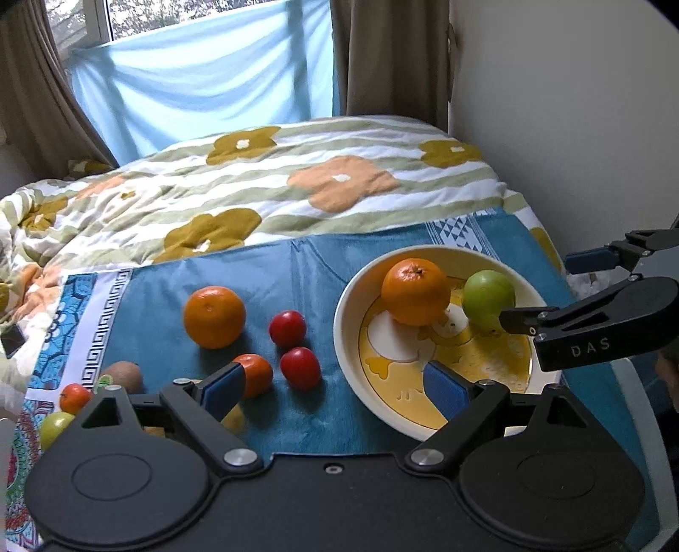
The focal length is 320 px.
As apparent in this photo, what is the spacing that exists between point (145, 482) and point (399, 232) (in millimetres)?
373

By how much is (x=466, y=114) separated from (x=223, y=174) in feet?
3.303

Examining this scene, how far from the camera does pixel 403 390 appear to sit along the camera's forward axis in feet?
0.785

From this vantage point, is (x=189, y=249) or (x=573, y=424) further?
(x=189, y=249)

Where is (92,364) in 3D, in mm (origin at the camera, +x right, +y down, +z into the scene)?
(-266, 77, 267)

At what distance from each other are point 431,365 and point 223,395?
9.2 cm

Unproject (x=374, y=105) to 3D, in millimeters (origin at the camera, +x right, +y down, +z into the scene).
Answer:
(183, -860, 1248)

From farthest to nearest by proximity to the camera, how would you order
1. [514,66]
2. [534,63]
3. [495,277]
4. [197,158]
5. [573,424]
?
[197,158] > [514,66] > [534,63] > [495,277] > [573,424]

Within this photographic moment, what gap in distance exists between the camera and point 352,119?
108.5cm

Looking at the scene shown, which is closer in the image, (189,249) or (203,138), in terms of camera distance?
(189,249)

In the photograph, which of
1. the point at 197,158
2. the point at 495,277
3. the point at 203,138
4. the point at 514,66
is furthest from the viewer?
the point at 203,138

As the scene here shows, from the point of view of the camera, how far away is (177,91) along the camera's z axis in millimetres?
1132

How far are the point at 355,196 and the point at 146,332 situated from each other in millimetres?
615

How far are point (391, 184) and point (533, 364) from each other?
0.671 metres

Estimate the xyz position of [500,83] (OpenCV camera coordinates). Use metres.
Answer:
(0.588, -0.749, 0.820)

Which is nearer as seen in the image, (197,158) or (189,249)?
(189,249)

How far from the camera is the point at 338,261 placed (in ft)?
1.140

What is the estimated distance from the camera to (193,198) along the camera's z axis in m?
0.838

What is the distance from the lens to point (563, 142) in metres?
0.651

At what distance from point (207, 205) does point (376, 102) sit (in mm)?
941

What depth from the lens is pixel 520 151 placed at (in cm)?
85.7

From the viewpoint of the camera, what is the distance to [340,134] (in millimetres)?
1011

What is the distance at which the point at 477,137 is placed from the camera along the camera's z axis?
1.079 meters
